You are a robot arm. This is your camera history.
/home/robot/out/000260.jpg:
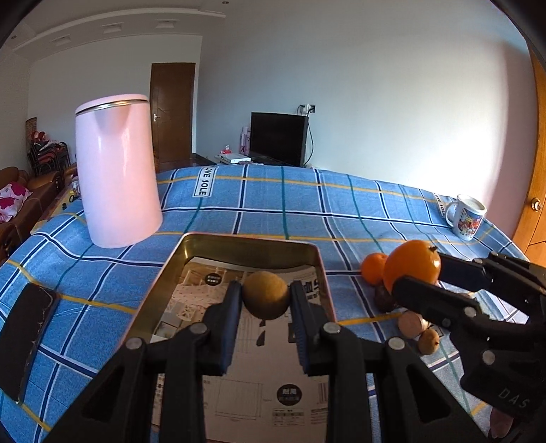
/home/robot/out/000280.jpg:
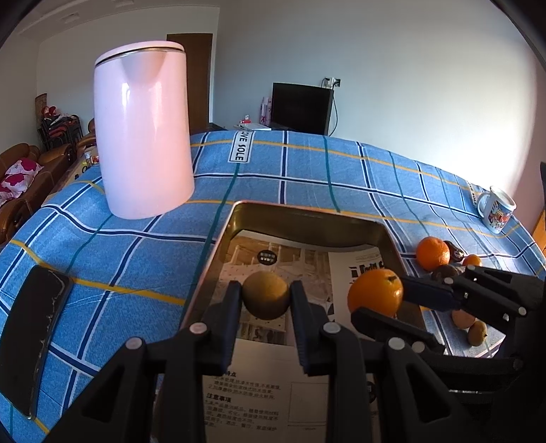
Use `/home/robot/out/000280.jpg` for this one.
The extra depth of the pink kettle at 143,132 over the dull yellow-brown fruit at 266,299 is 9 centimeters.
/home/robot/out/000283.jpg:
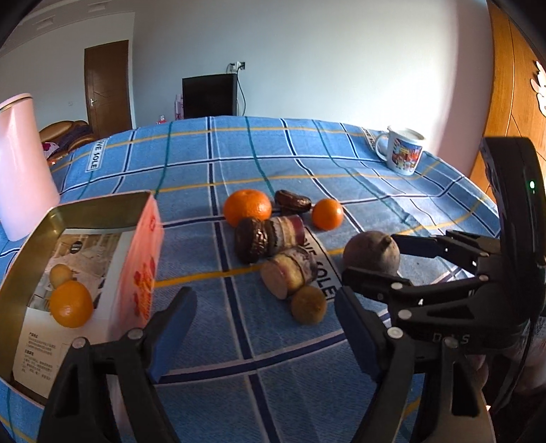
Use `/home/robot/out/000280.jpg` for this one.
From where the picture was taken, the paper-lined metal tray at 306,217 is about 20 centimeters away.
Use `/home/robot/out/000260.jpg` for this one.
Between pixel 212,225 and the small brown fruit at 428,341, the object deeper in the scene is pixel 212,225.
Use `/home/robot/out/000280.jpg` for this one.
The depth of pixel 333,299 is 17 centimeters.
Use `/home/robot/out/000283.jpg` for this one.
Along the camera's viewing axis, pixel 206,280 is 16 centimeters out.
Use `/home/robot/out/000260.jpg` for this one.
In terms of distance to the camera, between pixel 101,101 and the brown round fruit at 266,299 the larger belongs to pixel 101,101.
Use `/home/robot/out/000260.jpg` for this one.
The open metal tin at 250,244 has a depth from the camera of 23 centimeters.
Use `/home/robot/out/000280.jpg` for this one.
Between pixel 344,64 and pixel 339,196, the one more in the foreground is pixel 339,196.
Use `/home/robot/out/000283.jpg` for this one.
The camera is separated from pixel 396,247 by 15 centimeters.
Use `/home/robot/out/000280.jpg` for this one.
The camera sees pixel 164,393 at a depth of 4 centimeters.
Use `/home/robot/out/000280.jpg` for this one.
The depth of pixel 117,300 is 14 centimeters.
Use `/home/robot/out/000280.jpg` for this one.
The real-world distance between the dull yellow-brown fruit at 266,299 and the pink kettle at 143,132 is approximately 21 centimeters.
